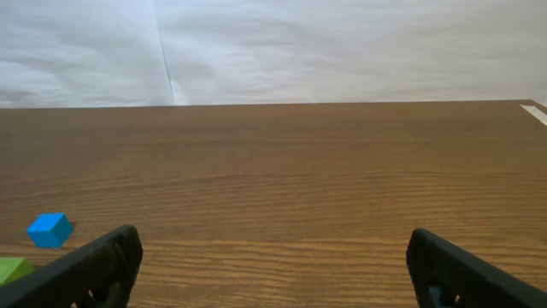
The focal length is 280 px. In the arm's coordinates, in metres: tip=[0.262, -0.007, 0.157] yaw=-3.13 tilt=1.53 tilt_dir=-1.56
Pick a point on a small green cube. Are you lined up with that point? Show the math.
Small green cube: pixel (15, 268)
Spot straight below the gripper: below the image
Offset right in the image ≈ -0.242 m
Offset up in the image ≈ 0.094 m
Image right, in the arm's axes = (cos(yaw), sin(yaw)) = (cos(-3.13), sin(-3.13)) = (-1.000, -0.012)
Image up, in the arm's axes = (-sin(yaw), cos(yaw)) = (0.012, -1.000)
Move = offset right × image right + offset up × image up = -0.242 × (-1.000, -0.012) + 0.094 × (0.012, -1.000) = (0.243, -0.091) m
Goal = tip + move = (0.262, -0.007) + (0.243, -0.091) = (0.505, -0.098) m
Distance to move = √(0.243² + (-0.091)²) = 0.259 m
Lined up (within 0.02 m)? 0.259 ≥ 0.02, so no
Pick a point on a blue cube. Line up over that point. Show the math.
Blue cube: pixel (49, 229)
Spot straight below the gripper: below the image
Offset right in the image ≈ -0.247 m
Offset up in the image ≈ 0.143 m
Image right, in the arm's axes = (cos(yaw), sin(yaw)) = (cos(-3.13), sin(-3.13)) = (-1.000, -0.012)
Image up, in the arm's axes = (-sin(yaw), cos(yaw)) = (0.012, -1.000)
Move = offset right × image right + offset up × image up = -0.247 × (-1.000, -0.012) + 0.143 × (0.012, -1.000) = (0.249, -0.140) m
Goal = tip + move = (0.262, -0.007) + (0.249, -0.140) = (0.511, -0.147) m
Distance to move = √(0.249² + (-0.140)²) = 0.286 m
Lined up to begin with (within 0.02 m)? 0.286 ≥ 0.02, so no
